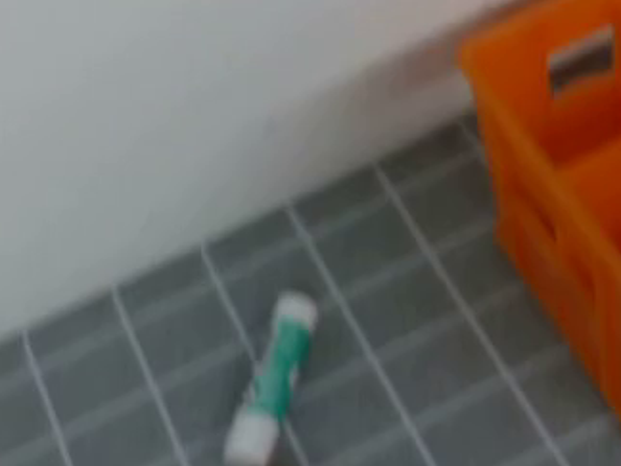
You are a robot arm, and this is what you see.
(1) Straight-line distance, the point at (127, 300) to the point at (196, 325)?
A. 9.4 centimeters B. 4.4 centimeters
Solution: B.
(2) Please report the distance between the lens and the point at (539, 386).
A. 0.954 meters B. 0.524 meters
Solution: B.
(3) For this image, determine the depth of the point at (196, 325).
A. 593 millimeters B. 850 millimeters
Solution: A.
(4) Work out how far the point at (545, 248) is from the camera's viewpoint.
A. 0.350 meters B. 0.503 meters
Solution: B.
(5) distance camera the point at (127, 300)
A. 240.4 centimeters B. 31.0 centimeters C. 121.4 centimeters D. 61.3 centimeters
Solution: D.
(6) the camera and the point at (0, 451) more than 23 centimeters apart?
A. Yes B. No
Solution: A.
